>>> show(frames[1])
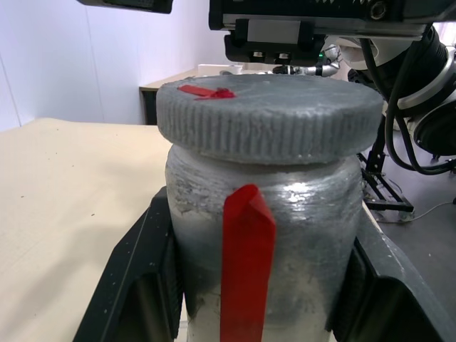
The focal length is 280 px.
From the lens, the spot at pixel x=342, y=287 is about 66 mm away.
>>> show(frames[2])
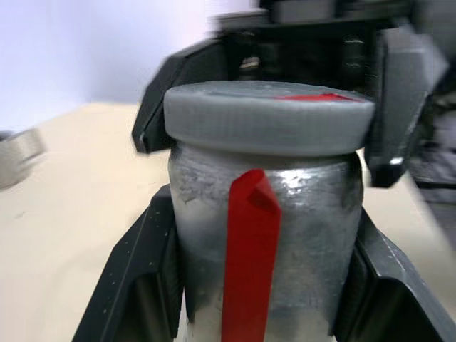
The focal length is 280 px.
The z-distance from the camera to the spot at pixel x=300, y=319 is 63 mm.
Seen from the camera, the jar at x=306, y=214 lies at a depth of 56 mm.
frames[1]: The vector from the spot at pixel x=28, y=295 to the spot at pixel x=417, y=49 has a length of 380 mm.
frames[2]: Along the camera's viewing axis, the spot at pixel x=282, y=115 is 52 mm out.
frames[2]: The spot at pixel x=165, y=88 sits 75 mm from the camera.
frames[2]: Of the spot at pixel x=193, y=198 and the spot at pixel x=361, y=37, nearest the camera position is the spot at pixel x=193, y=198.
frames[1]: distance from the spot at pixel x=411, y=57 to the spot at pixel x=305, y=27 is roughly 165 mm
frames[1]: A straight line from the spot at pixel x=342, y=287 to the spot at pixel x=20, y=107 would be 850 mm long.
